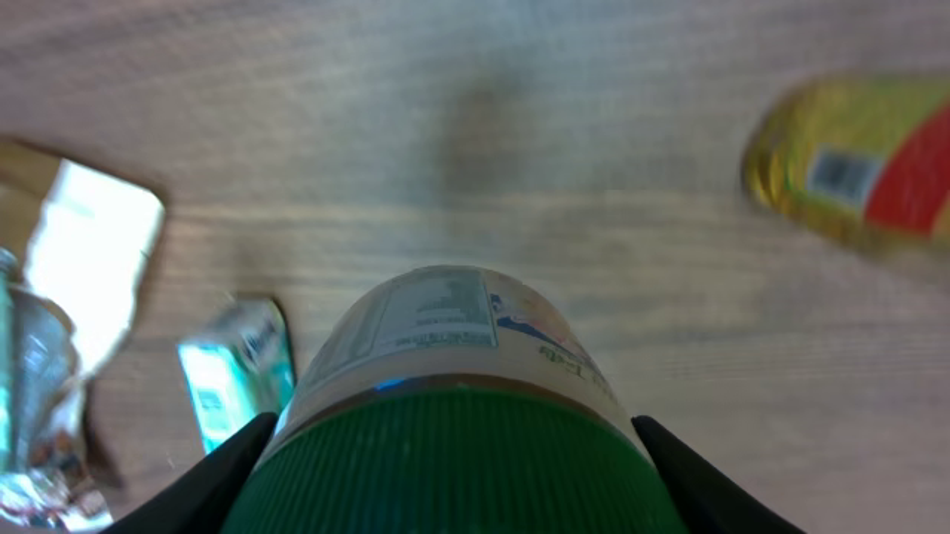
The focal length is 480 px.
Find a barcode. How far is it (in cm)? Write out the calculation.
Position in the image: (842, 178)
Opposite edges: (835, 197), (851, 154)
Apparent span = √((851 − 835)² + (197 − 154)²) = 46 px
Actual span ≈ 1.5 cm
Depth = focal length × actual span / apparent span = 480 × 1.5 / 46 = 15.7 cm
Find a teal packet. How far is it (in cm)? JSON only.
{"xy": [235, 355], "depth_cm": 21.2}
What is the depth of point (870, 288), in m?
0.245
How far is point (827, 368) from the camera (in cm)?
26.2
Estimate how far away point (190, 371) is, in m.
0.209
